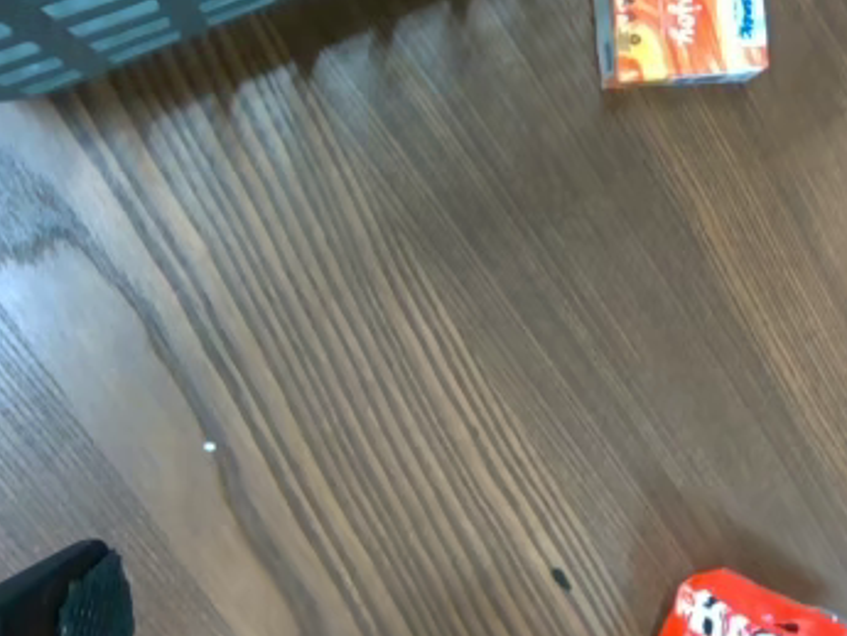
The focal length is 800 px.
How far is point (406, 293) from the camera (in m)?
0.350
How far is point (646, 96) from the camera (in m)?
0.373
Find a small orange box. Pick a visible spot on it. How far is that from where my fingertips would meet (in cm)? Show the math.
Where the fingertips would meet: at (518, 584), depth ~ 9.5 cm
Small orange box: at (681, 6), depth ~ 34.6 cm
Forward = object depth - fingertip depth = 34.6 - 9.5 = 25.1 cm
Right of the fingertips ~ 6.8 cm
Down from the fingertips ~ -16.2 cm
Total distance = sqrt(forward**2 + right**2 + down**2) = sqrt(25.1**2 + 6.8**2 + (-16.2)**2) = 30.6 cm
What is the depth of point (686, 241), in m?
0.378
